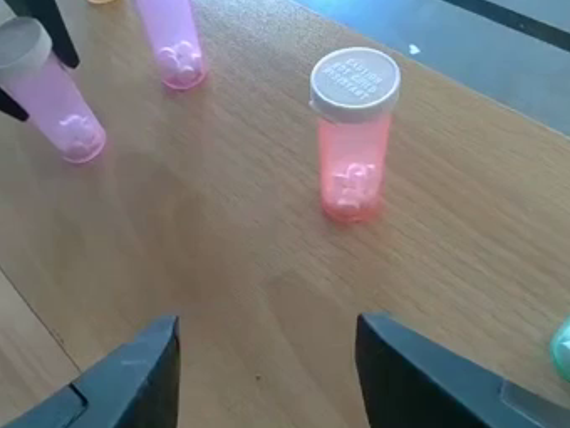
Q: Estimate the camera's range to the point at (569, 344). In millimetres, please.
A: 168
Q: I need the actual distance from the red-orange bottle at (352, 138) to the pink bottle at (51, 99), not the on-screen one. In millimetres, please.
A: 123
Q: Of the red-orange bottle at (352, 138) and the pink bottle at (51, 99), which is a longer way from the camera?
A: pink bottle
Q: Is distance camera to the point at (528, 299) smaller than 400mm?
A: yep
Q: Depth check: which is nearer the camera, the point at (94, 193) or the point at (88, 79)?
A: point at (94, 193)
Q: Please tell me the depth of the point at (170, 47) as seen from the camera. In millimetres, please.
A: 247
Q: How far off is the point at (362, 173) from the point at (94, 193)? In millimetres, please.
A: 115
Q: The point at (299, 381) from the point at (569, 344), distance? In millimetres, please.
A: 81
